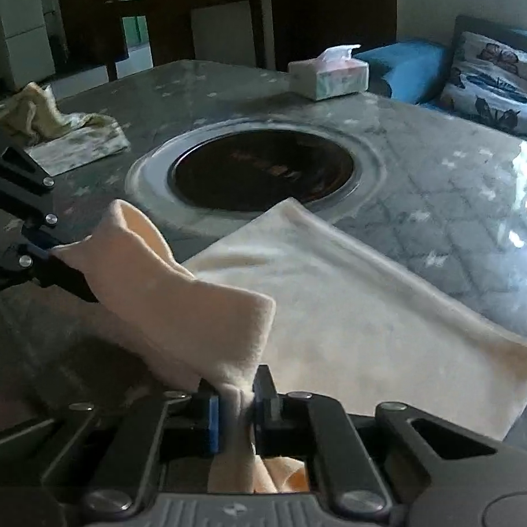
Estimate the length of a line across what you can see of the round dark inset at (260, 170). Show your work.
True span ≈ 23.5 cm
Opposite edges: (168, 175), (354, 166)
Span in pixels = √((354 − 168)² + (175 − 166)²) = 186 px
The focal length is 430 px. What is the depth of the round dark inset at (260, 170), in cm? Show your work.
Distance = focal length × true span ÷ span in pixels = 430 × 23.5 ÷ 186 = 54.3 cm
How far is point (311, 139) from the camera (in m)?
0.579
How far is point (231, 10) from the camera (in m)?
2.589
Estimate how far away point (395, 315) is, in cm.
31.2
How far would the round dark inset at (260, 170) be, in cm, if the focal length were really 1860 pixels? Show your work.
Distance = focal length × true span ÷ span in pixels = 1860 × 23.5 ÷ 186 = 235.0 cm
